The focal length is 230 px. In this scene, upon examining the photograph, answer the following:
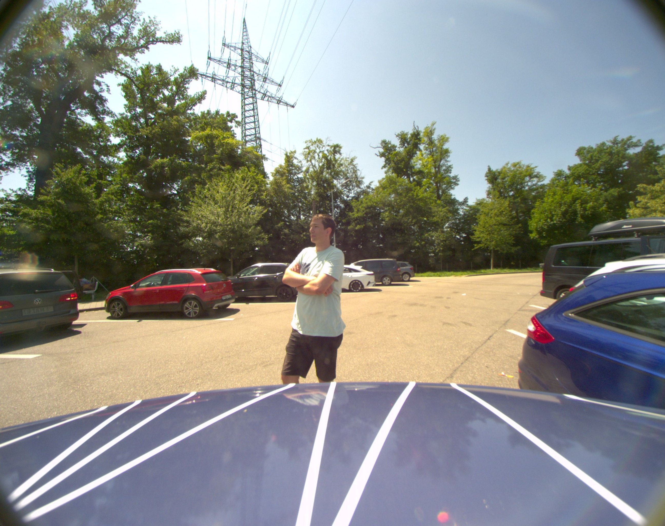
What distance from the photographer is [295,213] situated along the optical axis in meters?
28.9

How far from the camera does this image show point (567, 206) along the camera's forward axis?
78.3 feet

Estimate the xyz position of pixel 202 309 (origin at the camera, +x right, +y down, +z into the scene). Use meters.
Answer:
(-3.76, 1.26, 6.69)

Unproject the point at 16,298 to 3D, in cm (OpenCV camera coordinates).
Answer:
(-712, 73, 524)

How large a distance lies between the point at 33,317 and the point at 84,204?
33.9 ft

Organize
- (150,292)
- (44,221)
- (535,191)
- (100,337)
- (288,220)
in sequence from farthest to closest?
(535,191), (288,220), (44,221), (150,292), (100,337)

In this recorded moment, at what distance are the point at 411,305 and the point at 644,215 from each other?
61.6 feet

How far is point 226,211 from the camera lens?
1627 cm

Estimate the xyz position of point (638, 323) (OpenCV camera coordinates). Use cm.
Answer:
(172, 33, 132)

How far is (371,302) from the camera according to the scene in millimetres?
9518

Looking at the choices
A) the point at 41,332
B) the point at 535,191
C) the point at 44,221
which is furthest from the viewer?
the point at 535,191

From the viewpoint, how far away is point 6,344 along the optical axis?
5464 millimetres

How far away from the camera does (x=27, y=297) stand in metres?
5.26

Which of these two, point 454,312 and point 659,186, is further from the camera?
point 659,186

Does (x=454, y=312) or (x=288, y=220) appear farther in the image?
(x=288, y=220)

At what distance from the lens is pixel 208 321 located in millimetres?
7186

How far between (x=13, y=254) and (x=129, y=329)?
2369 centimetres

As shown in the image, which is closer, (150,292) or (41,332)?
(41,332)

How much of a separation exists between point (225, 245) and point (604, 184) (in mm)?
68955

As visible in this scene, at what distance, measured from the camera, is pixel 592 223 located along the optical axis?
23.8 meters

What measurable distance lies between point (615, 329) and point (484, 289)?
12.8 m

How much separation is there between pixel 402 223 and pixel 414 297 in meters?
18.2

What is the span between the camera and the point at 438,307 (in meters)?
8.10
